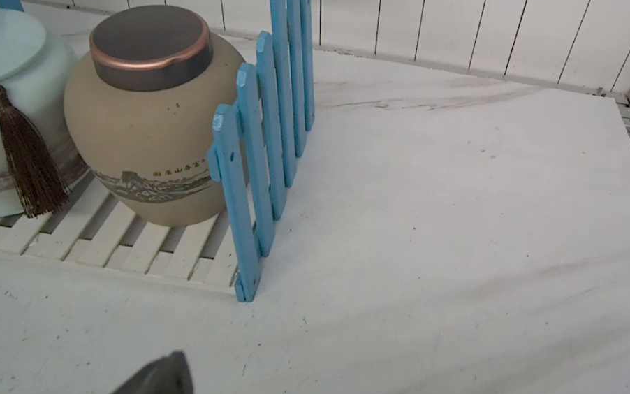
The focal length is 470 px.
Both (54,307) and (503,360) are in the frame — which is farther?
(54,307)

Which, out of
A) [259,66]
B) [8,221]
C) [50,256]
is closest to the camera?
[259,66]

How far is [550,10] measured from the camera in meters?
0.52

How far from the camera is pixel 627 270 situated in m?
0.39

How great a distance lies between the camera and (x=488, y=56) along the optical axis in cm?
59.3

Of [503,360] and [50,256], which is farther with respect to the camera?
[50,256]

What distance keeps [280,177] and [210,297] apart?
0.10m

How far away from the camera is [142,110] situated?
32.0 centimetres

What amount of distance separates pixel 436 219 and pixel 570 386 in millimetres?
164

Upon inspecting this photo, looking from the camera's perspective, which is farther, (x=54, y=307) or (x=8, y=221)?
(x=8, y=221)

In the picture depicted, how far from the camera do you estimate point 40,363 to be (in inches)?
14.58

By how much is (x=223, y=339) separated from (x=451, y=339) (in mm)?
165

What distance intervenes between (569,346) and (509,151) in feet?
0.67

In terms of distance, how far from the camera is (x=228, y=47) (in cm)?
35.7

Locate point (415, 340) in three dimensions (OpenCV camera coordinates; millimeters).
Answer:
(79, 98, 362)

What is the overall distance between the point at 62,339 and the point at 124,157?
12.9cm

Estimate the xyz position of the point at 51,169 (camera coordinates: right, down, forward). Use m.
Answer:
(-0.183, -0.023, 0.387)

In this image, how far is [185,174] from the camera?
34.9cm

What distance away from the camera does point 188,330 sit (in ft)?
1.24

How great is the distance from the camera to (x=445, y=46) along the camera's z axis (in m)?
0.60

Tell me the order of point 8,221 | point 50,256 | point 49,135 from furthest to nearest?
point 8,221
point 50,256
point 49,135

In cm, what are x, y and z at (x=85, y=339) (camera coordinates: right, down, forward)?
(-14.9, 8.5, 37.9)

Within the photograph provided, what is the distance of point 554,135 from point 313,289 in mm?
319
